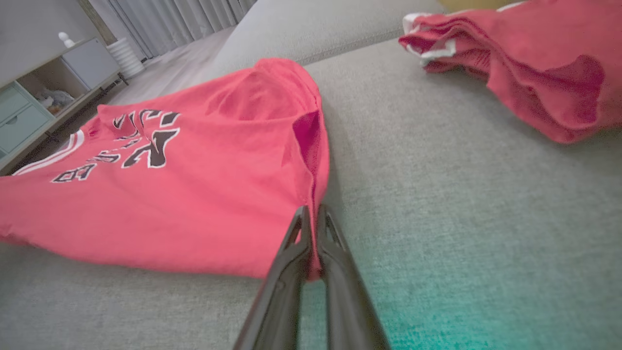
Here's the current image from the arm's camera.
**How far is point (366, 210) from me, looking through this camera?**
12.1 cm

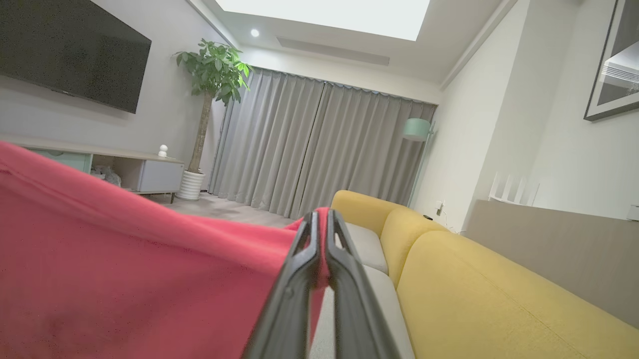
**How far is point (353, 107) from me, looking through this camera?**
342.2 cm

